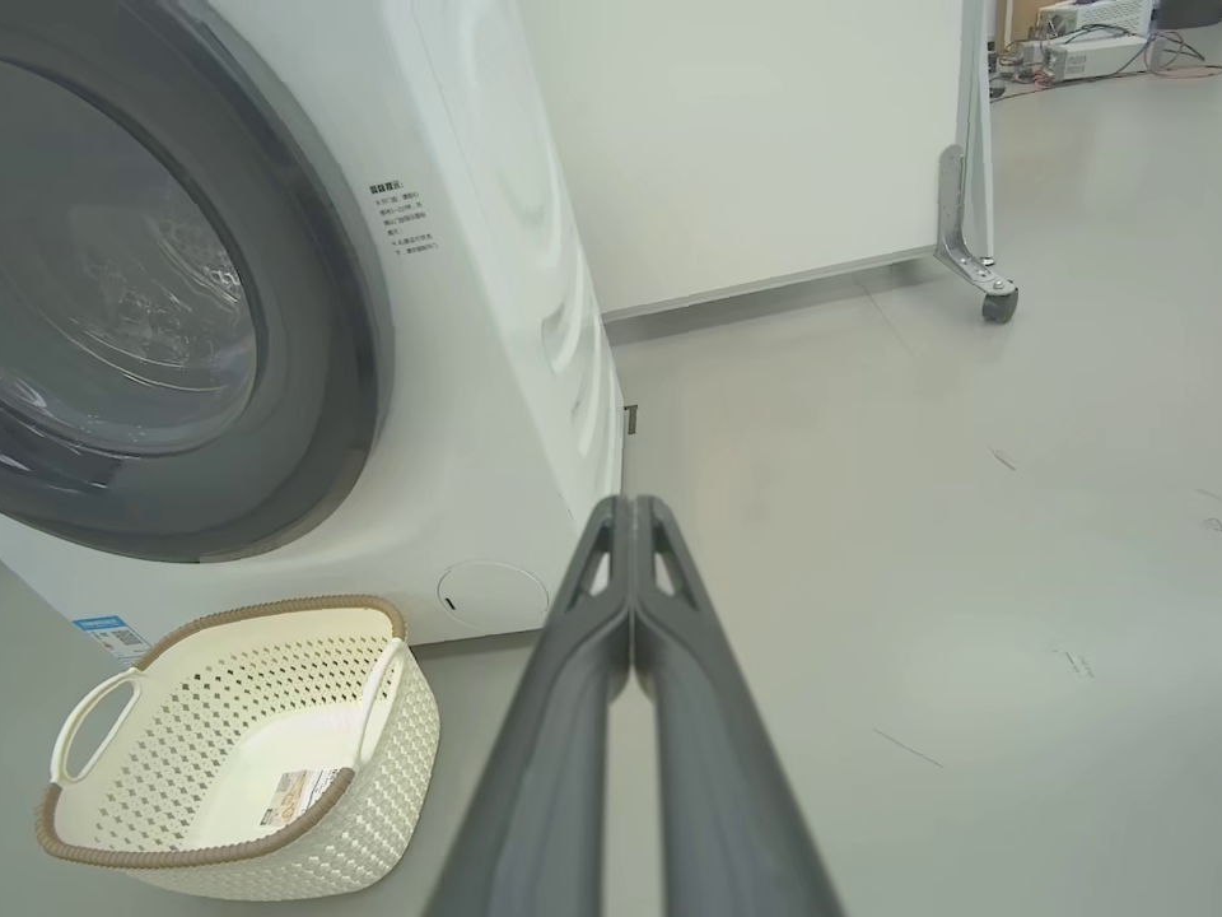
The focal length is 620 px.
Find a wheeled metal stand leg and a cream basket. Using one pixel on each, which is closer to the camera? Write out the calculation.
Wheeled metal stand leg: pixel (971, 269), depth ≈ 97.1 cm
Cream basket: pixel (281, 702), depth ≈ 66.4 cm
Depths: 66.4 < 97.1
Closer: cream basket
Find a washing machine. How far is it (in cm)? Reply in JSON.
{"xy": [219, 297], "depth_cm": 47.4}
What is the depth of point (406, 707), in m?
0.522
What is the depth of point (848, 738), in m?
0.527
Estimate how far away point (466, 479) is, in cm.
52.9
